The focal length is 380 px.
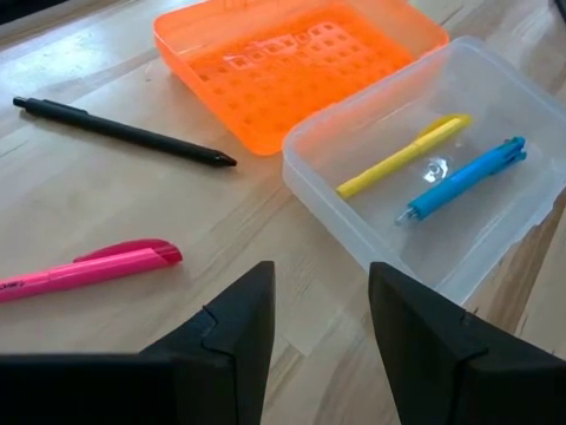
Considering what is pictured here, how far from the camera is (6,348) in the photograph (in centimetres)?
17.5

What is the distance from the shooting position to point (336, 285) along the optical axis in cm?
21.8

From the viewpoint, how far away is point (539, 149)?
0.313 metres

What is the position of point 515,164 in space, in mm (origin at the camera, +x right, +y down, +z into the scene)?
(185, -38, 297)

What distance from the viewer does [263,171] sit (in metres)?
0.253

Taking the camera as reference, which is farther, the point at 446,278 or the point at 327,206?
the point at 446,278

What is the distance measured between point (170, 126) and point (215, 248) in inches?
3.81

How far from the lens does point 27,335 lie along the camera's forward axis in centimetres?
17.9

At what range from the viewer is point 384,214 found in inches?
9.85

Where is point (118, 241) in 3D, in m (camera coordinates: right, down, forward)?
(-0.090, 0.016, 0.211)

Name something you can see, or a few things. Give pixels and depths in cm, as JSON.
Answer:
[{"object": "box", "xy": [514, 202], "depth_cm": 27.6}, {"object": "pink pen", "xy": [43, 275], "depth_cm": 18.7}, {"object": "black pen", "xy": [125, 131], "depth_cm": 24.5}]

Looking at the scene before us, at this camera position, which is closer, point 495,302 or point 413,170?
point 495,302

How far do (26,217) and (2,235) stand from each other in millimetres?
14

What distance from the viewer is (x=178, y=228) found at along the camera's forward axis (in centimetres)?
22.1

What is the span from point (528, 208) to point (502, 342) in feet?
0.853

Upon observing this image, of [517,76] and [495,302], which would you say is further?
[517,76]

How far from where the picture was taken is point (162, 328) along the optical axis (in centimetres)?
19.1

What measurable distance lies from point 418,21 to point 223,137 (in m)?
0.214
